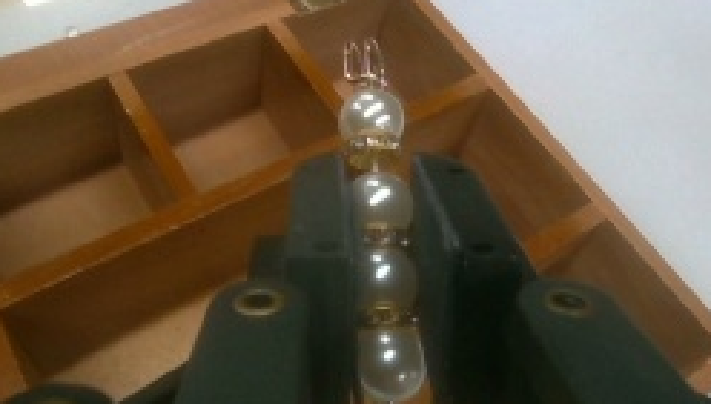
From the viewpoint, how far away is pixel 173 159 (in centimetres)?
19.8

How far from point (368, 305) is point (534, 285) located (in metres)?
0.027

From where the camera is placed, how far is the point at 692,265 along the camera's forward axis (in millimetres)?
285

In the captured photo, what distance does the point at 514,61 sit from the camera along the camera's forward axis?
0.321m

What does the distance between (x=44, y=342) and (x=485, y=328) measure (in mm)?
159

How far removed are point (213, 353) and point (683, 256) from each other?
274mm

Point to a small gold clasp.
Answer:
(365, 61)

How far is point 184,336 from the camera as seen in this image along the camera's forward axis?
218mm

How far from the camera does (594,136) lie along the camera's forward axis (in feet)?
1.014

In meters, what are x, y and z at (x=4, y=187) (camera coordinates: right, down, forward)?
(-0.126, -0.005, 0.215)

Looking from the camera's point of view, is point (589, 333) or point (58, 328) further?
point (58, 328)

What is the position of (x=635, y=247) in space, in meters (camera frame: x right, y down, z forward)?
(0.094, 0.015, 0.218)

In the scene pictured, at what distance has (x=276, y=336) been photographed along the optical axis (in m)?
0.065

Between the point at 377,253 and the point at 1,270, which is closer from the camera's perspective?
the point at 377,253

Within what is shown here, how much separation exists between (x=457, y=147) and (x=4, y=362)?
0.608ft

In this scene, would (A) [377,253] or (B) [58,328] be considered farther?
(B) [58,328]

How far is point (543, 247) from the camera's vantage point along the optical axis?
0.690 ft

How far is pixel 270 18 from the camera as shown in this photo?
23.4cm
